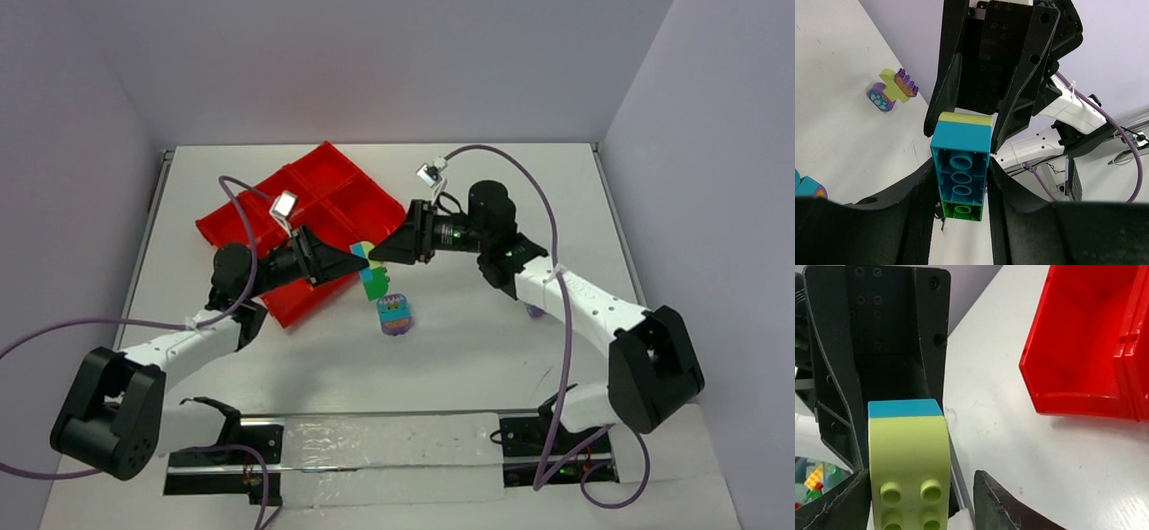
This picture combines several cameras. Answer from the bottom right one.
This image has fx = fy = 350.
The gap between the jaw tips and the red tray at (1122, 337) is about 9.4 in.
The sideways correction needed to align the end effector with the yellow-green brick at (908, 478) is 0.2 in left.
